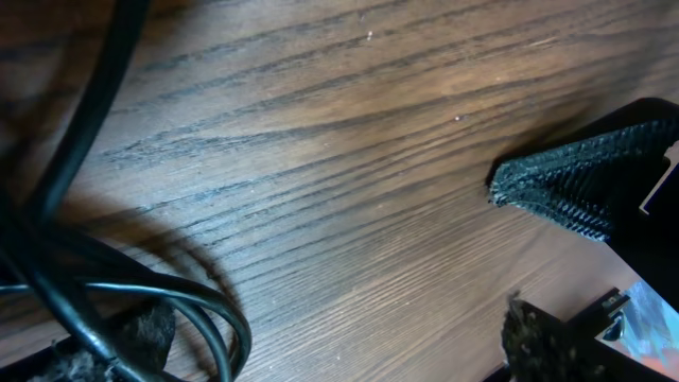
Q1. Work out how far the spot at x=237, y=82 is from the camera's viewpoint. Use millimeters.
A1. approximately 72 millimeters

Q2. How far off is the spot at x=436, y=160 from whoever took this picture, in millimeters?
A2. approximately 119 millimeters

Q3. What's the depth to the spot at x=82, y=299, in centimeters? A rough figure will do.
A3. approximately 7 centimeters

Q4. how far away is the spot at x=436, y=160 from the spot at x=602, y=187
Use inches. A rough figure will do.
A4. approximately 3 inches

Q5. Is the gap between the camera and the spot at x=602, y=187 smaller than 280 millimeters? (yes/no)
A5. yes

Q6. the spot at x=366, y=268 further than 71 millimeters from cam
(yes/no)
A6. yes

